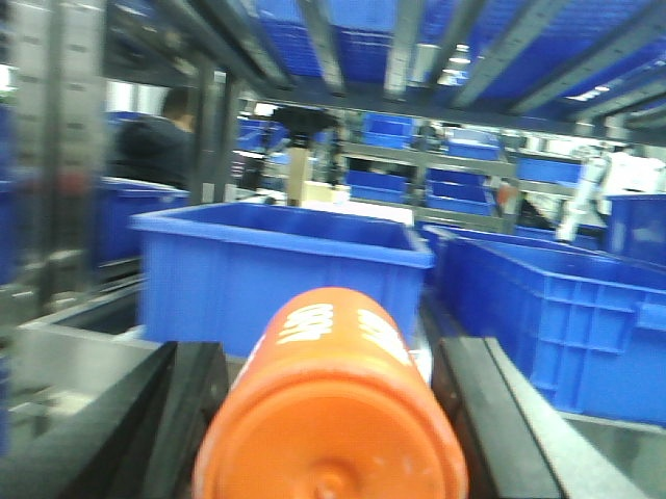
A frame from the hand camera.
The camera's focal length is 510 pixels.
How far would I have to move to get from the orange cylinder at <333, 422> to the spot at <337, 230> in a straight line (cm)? 92.7cm
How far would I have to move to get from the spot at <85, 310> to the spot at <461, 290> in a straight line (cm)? 62.1cm
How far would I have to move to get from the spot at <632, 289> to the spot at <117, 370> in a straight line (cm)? 57.8cm
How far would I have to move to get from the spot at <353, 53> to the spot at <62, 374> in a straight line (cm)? 78.0cm
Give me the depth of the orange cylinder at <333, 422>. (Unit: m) I'd estimate 0.083m.
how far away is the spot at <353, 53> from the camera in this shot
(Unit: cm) The spot at <353, 53> sits about 105.1cm away.
